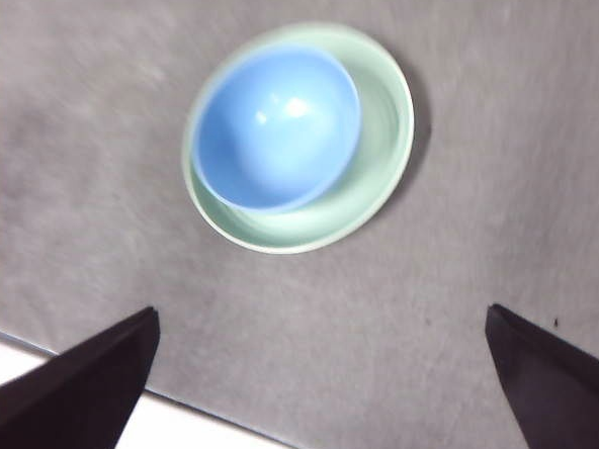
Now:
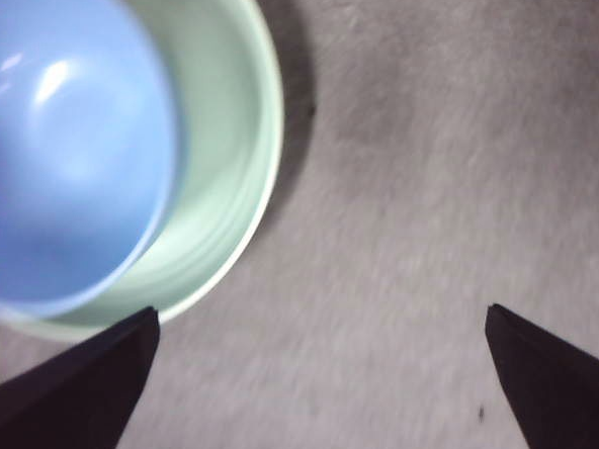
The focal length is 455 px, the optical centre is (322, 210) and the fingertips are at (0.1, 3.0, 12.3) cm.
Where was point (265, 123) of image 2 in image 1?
[401, 135]
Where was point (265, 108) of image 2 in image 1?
[402, 126]
